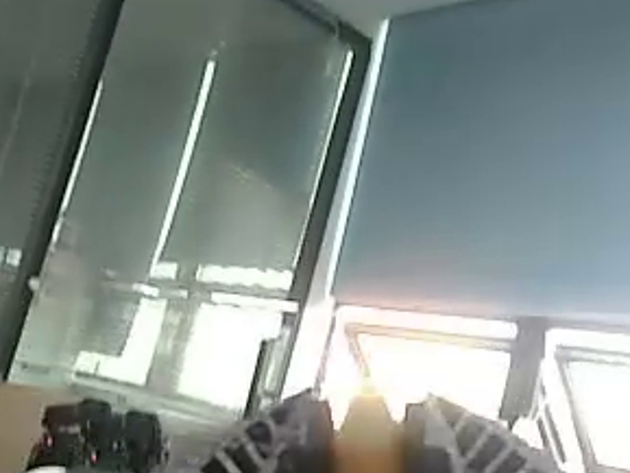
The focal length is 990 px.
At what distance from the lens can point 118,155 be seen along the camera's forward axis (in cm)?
346.8

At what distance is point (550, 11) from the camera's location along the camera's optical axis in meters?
3.277

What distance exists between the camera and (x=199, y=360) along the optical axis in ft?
11.907

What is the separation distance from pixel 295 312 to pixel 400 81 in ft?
3.179

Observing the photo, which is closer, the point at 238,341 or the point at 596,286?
the point at 596,286

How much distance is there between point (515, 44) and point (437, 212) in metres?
0.634

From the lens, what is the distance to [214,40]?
3712 millimetres

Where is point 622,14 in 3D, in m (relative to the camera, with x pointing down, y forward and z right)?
(-0.699, 3.032, 0.959)

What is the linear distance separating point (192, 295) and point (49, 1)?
107.5 centimetres

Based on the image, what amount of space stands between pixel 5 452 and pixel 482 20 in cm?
209.5

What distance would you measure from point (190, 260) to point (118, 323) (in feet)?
1.131

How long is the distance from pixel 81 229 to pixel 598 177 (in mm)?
1678

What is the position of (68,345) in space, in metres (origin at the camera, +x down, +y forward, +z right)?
(0.354, 3.330, -0.788)

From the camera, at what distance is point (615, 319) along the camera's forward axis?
273.5 cm

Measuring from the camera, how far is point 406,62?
148.54 inches

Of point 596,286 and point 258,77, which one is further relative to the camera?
point 258,77

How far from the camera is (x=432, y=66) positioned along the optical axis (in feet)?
11.985

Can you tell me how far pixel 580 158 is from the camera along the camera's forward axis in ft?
9.816

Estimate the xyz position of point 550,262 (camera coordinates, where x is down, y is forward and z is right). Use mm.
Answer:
(79, 2970, 718)

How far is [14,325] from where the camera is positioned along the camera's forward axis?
3185 millimetres
